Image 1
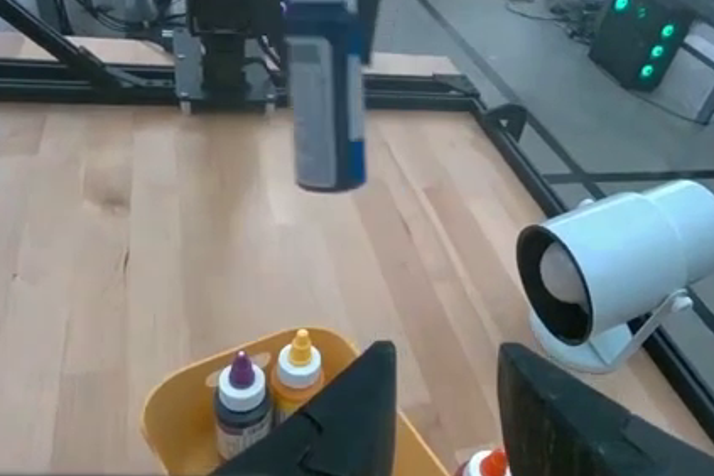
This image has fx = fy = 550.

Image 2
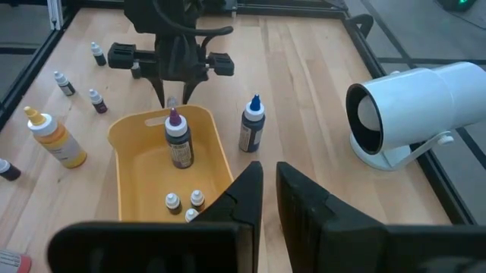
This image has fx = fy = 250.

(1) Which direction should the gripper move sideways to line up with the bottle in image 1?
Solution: Left
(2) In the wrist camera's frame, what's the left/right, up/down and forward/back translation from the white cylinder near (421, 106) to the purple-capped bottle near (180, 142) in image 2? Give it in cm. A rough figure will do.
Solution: Left 31 centimetres / down 5 centimetres / forward 2 centimetres
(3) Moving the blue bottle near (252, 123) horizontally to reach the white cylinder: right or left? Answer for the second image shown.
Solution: Right
